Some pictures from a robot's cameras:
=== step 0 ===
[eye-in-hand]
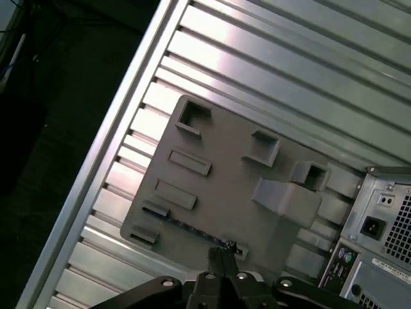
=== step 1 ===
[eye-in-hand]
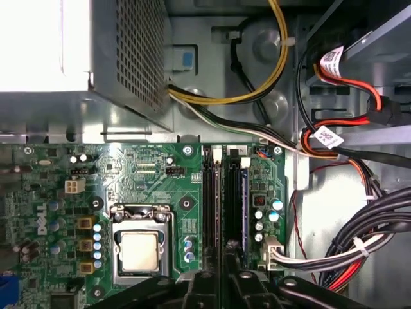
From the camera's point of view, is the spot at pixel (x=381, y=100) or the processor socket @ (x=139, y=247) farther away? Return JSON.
{"answer": "processor socket @ (x=139, y=247)"}
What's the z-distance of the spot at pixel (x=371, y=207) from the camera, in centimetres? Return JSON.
{"answer_cm": 15.4}
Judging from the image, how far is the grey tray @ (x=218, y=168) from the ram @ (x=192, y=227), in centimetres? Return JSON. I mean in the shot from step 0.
{"answer_cm": 8.4}
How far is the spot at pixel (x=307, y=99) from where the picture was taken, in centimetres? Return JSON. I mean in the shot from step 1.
{"answer_cm": 21.0}
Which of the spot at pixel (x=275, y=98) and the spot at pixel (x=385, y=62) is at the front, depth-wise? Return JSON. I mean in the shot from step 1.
{"answer": "spot at pixel (x=385, y=62)"}
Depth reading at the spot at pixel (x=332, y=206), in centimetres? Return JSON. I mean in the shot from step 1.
{"answer_cm": 22.1}
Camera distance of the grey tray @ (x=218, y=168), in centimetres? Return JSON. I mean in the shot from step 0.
{"answer_cm": 33.8}
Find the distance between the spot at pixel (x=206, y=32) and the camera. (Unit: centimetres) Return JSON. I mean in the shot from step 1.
{"answer_cm": 21.5}
